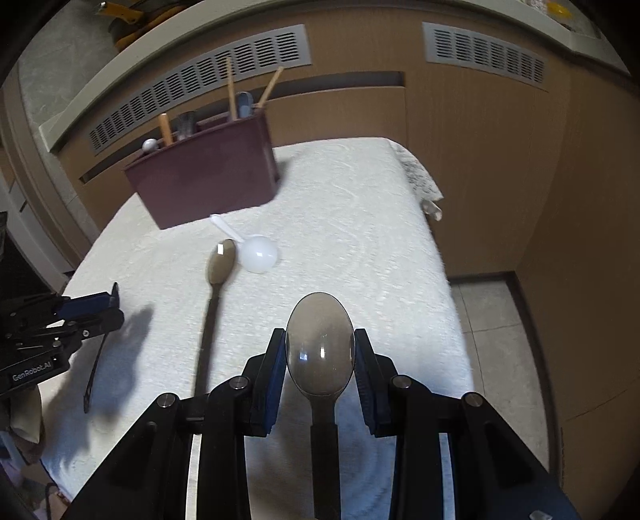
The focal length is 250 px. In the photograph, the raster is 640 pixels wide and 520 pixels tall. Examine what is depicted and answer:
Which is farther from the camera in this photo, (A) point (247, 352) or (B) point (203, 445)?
(A) point (247, 352)

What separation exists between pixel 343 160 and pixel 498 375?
26.66 inches

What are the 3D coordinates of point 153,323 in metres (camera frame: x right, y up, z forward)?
(-0.148, -0.047, 0.181)

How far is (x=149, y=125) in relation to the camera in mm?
361

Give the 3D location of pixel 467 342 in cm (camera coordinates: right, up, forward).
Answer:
(43.4, -20.7, 60.1)

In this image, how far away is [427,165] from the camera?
41.7 centimetres

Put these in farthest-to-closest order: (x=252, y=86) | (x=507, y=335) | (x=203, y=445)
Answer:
(x=507, y=335) > (x=252, y=86) > (x=203, y=445)

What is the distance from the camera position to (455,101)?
0.306 meters

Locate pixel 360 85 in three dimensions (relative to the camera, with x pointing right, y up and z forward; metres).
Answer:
(0.071, 0.313, 0.324)

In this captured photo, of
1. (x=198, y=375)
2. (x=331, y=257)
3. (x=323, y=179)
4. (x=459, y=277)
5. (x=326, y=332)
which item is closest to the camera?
(x=326, y=332)

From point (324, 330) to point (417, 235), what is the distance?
0.433 feet

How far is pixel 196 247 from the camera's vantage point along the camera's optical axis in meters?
0.243

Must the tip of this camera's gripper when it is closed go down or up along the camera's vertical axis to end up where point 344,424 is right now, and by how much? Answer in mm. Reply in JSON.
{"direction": "down", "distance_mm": 47}

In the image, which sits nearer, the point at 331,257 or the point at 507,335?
the point at 331,257

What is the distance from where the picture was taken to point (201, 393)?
13.6 cm

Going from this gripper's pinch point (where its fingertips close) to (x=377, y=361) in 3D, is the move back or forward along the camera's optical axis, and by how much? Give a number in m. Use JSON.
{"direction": "back", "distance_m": 0.033}

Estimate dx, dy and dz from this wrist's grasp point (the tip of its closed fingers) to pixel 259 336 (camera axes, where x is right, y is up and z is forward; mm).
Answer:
(-41, -8, 31)

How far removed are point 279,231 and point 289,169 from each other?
0.141m

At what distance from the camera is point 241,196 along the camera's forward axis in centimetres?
26.2

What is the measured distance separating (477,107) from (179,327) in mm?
544

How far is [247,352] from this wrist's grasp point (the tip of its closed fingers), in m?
0.057

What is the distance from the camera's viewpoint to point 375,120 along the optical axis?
1.194ft

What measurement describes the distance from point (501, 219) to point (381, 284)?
20.93 inches

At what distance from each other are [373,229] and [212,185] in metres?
0.182

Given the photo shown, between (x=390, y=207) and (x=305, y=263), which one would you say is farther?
(x=390, y=207)

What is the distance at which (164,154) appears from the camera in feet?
0.681

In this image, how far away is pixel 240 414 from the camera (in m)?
0.069
